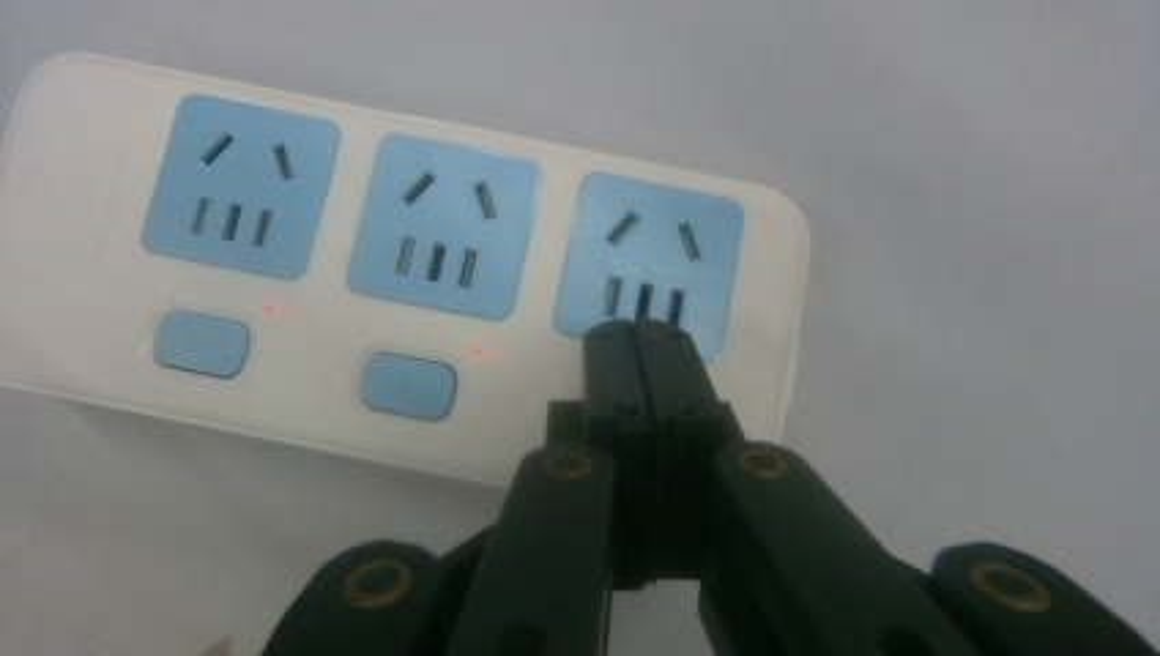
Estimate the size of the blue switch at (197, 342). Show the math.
True size ≈ 1.8 cm
Edge pixels: (156, 334), (247, 353)
Size in pixels = sqrt((247 - 156)^2 + (353 - 334)^2) = 93 px
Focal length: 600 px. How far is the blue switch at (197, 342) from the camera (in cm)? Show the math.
Distance = focal length * true size / size in pixels = 600 * 1.8 / 93 = 11.6 cm
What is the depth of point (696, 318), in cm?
11.9
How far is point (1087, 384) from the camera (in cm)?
14.9
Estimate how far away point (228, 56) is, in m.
0.153
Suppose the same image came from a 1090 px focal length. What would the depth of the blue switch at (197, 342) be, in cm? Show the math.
Distance = focal length * true size / size in pixels = 1090 * 1.8 / 93 = 21.1 cm
